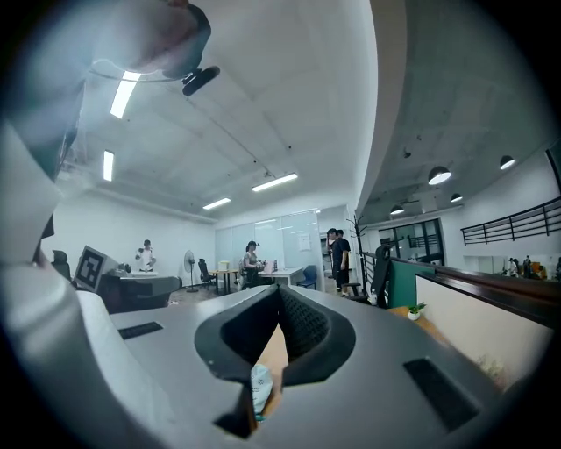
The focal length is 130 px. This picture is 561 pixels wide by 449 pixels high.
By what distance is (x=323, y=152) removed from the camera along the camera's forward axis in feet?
10.808

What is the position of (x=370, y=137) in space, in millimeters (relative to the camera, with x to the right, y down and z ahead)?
(928, -873, 1077)

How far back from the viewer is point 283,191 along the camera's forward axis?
4487 mm

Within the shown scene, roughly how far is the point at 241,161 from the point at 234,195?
6.383 feet

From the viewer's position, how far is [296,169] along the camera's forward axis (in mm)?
3991

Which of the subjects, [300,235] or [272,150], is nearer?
[272,150]

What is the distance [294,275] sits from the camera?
347.2cm

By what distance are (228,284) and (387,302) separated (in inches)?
176.09

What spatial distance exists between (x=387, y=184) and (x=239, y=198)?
5788 millimetres

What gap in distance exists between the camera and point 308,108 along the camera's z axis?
84.04 inches

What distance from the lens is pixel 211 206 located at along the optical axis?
4127 mm

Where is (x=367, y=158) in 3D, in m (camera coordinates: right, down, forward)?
(1.079, -0.785, 1.376)

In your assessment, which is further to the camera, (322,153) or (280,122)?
(322,153)

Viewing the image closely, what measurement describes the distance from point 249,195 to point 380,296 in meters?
5.010

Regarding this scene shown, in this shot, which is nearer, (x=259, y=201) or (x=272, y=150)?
(x=272, y=150)

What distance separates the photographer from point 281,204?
441.2 centimetres

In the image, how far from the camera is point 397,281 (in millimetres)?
955
